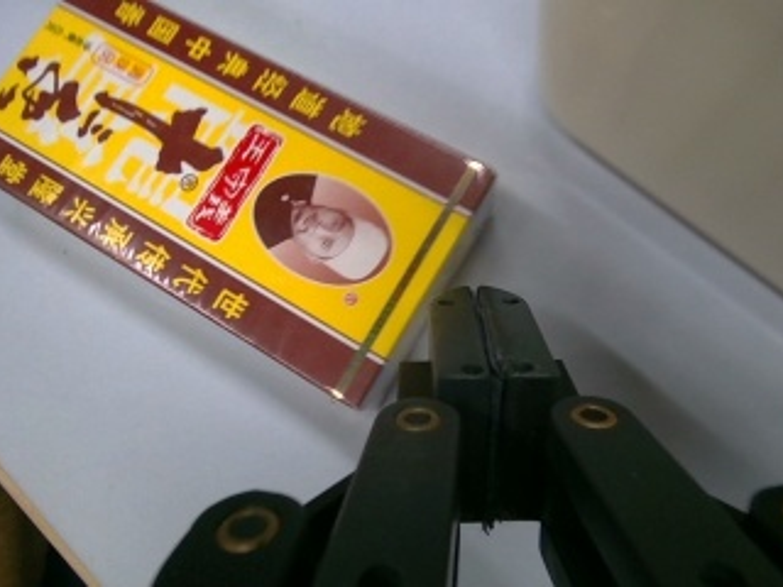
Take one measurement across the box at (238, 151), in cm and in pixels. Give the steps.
True size ≈ 5.8 cm
Endpoints: (155, 285), (290, 69)
Size in pixels = √((290 − 155)² + (285 − 69)²) = 255 px
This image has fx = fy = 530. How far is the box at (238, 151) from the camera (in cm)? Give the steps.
Distance = focal length × true size ÷ size in pixels = 530 × 5.8 ÷ 255 = 12.1 cm
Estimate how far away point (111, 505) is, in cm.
13.1
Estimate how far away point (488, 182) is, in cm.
11.5
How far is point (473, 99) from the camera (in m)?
0.145
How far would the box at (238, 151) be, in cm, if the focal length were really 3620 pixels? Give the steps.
Distance = focal length × true size ÷ size in pixels = 3620 × 5.8 ÷ 255 = 82.3 cm
